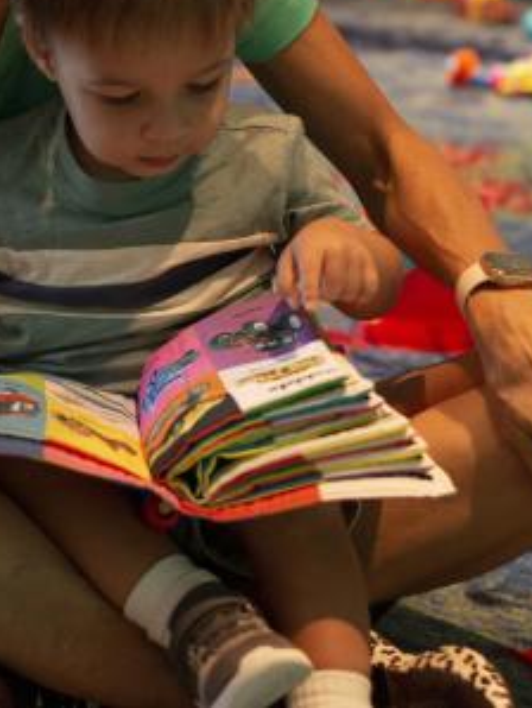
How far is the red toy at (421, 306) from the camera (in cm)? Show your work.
Opposite edges: (358, 328), (468, 328)
Physical size ≈ 12.3 cm
Size in the image = 468 - 358 = 110 px
Focal length ≈ 1880 px
Distance from the camera = focal length × physical size / size in the image = 1880 × 12.3 / 110 = 210.2 cm
